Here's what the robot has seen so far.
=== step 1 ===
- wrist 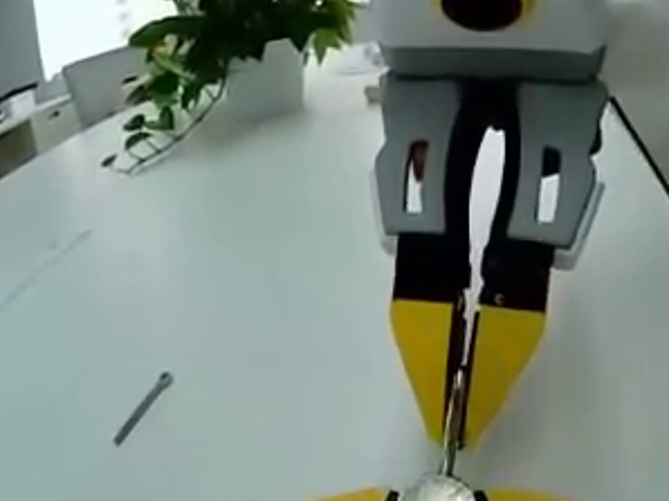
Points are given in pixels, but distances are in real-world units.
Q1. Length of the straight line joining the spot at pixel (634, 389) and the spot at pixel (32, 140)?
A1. It's about 3.266 metres.

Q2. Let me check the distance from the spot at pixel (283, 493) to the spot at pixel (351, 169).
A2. Roughly 0.368 metres in a straight line.

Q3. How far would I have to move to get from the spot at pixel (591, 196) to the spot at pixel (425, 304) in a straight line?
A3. Estimated: 0.066 metres.

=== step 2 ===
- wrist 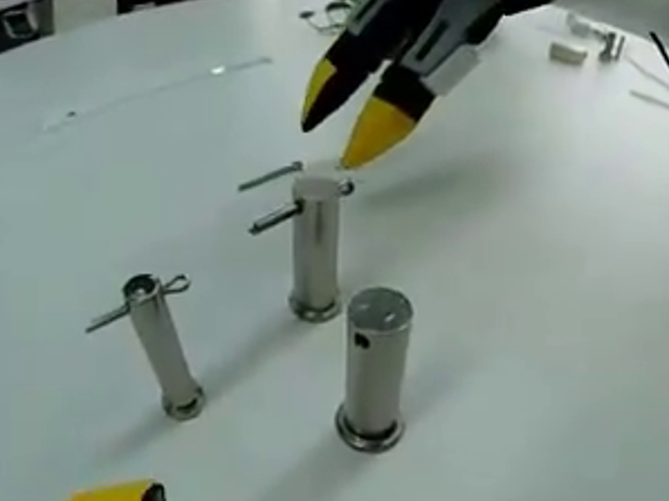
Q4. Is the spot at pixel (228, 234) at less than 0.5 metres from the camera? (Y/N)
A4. Y

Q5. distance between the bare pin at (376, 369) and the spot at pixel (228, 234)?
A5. Estimated: 0.158 metres.

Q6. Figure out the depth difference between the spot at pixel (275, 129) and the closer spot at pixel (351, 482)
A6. I'd say 0.234 metres.

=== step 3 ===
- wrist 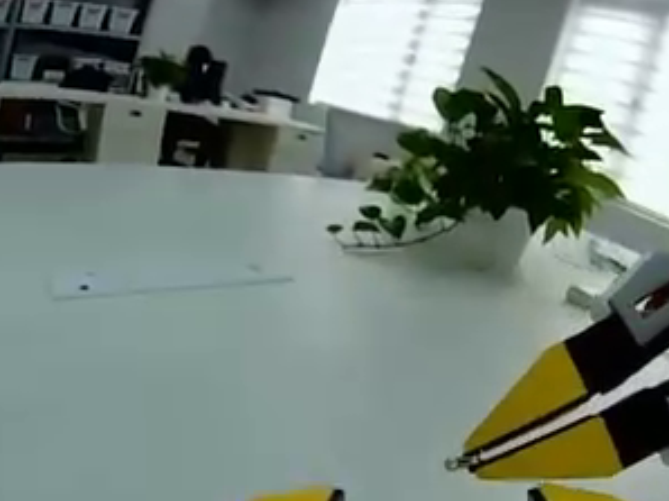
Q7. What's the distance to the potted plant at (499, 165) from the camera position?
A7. I'd say 0.777 metres.

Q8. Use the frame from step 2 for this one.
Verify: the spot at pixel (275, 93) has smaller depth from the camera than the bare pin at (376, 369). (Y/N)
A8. N

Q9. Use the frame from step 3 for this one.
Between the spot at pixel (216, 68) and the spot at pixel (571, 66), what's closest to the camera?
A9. Going with the spot at pixel (571, 66).

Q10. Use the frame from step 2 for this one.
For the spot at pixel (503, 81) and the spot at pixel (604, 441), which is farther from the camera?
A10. My answer is the spot at pixel (503, 81).

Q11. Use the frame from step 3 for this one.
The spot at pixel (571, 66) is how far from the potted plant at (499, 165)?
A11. approx 2.054 metres

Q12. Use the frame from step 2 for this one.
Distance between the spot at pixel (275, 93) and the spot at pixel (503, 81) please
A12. Estimated: 0.303 metres.

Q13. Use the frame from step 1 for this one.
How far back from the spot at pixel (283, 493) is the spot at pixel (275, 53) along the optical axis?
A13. About 0.518 metres.

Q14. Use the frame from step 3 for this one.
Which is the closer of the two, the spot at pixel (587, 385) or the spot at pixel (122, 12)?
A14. I'd say the spot at pixel (587, 385).

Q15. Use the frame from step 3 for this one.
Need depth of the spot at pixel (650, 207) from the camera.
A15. Roughly 1.982 metres from the viewpoint.

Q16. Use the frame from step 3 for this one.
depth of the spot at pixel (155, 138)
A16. 2.746 metres, roughly.

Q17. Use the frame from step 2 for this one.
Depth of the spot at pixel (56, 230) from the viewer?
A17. It's about 0.275 metres away.

